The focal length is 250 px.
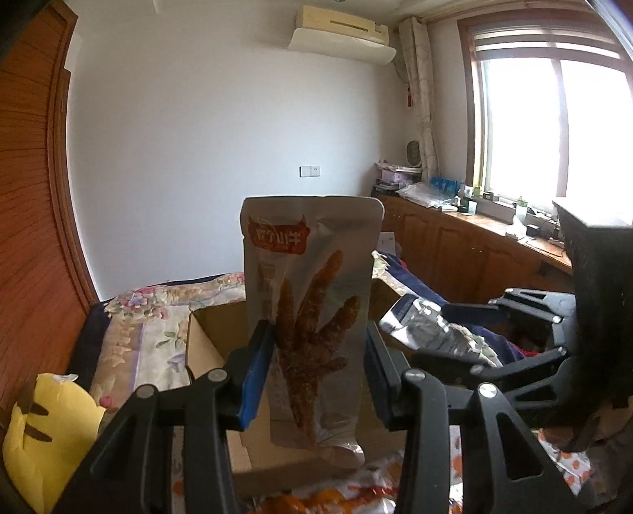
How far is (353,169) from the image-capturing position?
6.807 ft

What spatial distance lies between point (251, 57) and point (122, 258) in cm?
182.5

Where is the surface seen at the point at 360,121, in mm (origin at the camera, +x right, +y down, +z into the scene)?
(375, -1171, 1924)

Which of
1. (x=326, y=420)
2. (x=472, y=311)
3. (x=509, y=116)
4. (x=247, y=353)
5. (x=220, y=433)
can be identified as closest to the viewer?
(x=220, y=433)

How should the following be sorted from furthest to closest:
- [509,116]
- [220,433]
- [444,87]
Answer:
[444,87] → [509,116] → [220,433]

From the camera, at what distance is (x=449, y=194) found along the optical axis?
1.675 meters

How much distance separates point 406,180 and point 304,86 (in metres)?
1.143

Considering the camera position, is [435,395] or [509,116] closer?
[435,395]

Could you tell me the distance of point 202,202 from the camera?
1.691 m

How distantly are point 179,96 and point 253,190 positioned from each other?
950 millimetres

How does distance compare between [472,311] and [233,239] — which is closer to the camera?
[472,311]

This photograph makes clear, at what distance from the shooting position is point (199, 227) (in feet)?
5.731

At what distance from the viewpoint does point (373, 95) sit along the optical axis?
1.866m

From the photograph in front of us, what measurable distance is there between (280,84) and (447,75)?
4.450 feet

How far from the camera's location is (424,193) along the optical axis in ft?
5.616

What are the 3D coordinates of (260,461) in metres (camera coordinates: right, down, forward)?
(-0.070, 0.252, 0.229)

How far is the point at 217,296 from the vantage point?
1.050 m

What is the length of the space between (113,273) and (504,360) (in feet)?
8.152

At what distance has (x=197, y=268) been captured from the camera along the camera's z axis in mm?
1854

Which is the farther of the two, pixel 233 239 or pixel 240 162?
pixel 233 239

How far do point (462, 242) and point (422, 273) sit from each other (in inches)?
19.00

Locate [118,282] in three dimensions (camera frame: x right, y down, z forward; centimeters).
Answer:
(-163.2, 19.8, 158.4)

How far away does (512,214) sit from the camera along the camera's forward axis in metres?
1.293
